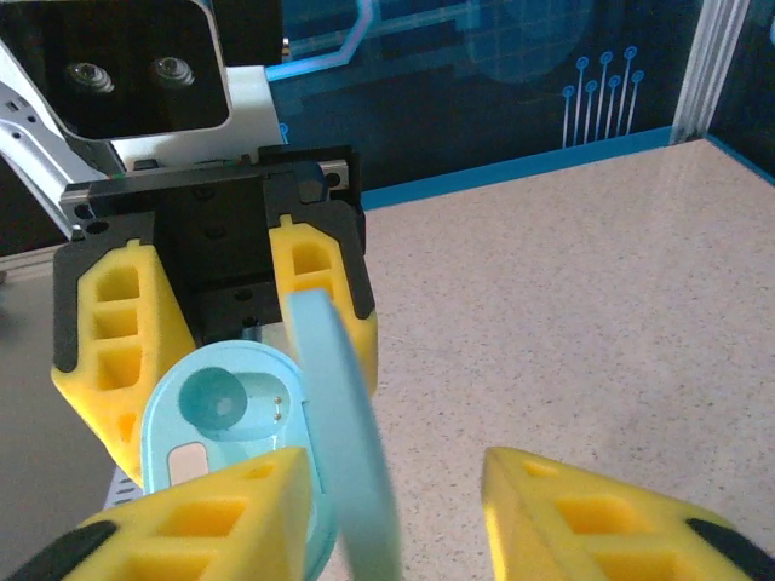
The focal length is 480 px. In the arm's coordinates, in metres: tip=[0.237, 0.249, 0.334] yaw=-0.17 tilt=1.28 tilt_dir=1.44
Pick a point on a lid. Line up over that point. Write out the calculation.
Lid: at (345, 449)
Going straight down, the gripper lands at: (396, 471)
Offset right in the picture: about -0.006 m
Offset up in the picture: about -0.004 m
Picture right, in the arm's axes = (cos(yaw), sin(yaw)) = (cos(-0.17), sin(-0.17)) = (0.986, -0.169)
Picture up, in the arm's axes = (-sin(yaw), cos(yaw)) = (0.169, 0.986)
Move = offset right * picture right + offset up * picture up = -0.006 * (0.986, -0.169) + (-0.004) * (0.169, 0.986) = (-0.007, -0.003) m
Target = tip + move = (0.237, 0.249) + (-0.007, -0.003) = (0.230, 0.246) m
Distance to move = sqrt((-0.007)^2 + (-0.003)^2) = 0.008 m
Lined up before the move (within 0.02 m)? 0.008 < 0.02, so yes
